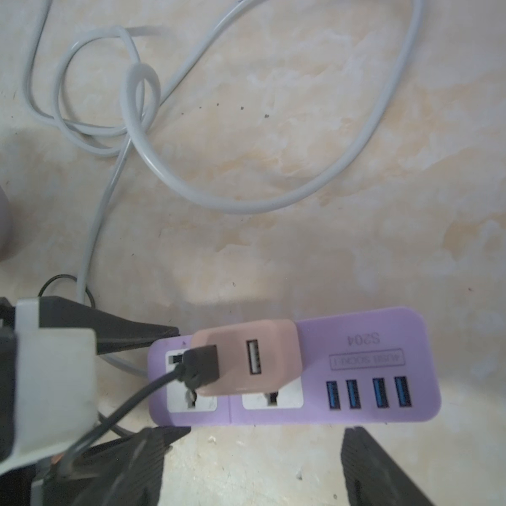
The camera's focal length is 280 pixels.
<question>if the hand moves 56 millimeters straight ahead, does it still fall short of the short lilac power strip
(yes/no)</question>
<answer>no</answer>
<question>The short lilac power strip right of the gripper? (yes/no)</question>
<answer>yes</answer>
